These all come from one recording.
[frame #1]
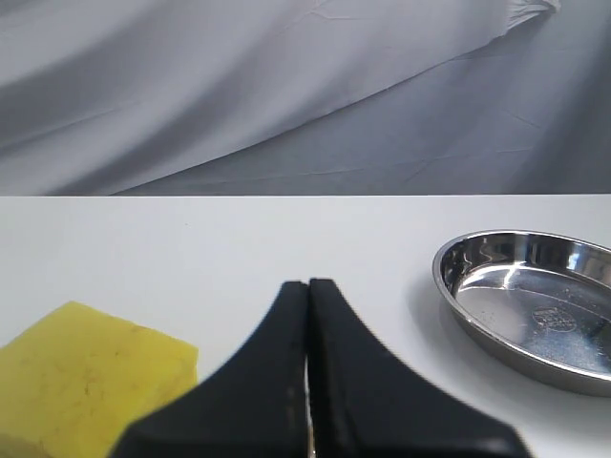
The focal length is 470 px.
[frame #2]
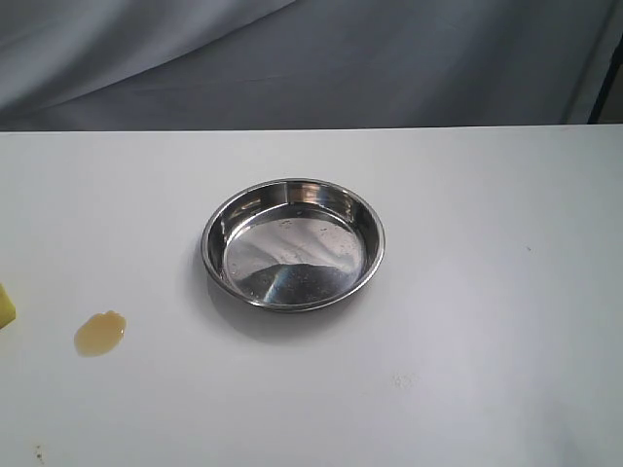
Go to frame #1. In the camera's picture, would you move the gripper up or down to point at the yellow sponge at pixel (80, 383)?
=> Down.
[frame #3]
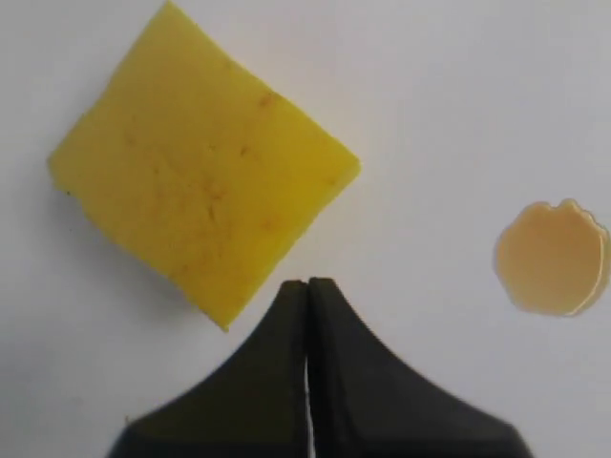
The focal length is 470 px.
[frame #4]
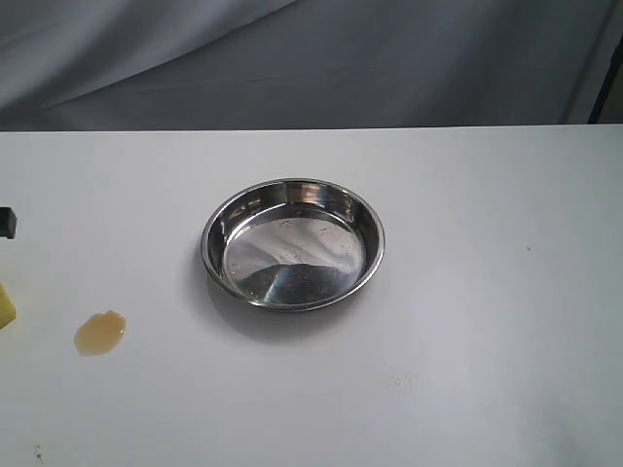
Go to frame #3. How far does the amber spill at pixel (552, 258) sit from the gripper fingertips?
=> 6.7 inches.
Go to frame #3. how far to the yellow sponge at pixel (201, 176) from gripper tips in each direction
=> Left 1.9 inches, up 0.5 inches and forward 3.9 inches.
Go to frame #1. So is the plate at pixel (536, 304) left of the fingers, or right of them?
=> Right.
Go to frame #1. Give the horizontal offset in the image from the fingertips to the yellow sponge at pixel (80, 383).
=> Left 5.3 inches.
